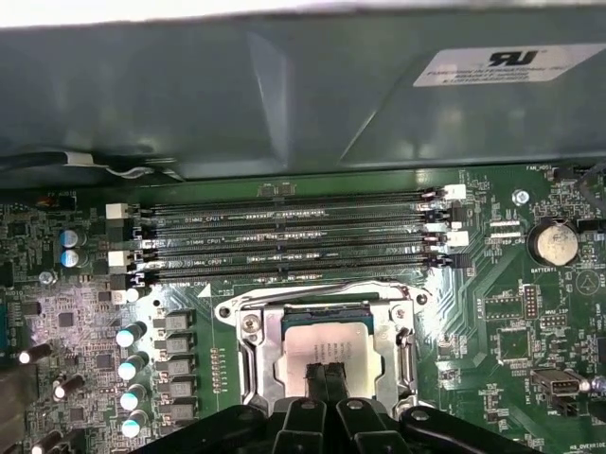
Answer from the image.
To move the coin battery near (554, 242) onto the spot where the cpu near (327, 345) is, which way and how far in camera left/right, up/down and forward/back? Measure in centimetres. Positive means left and down and forward.
11.0, 4.7, -0.6
Is the coin battery near (554, 242) too wide for the jaws at an opening of 1.3cm?
Yes.
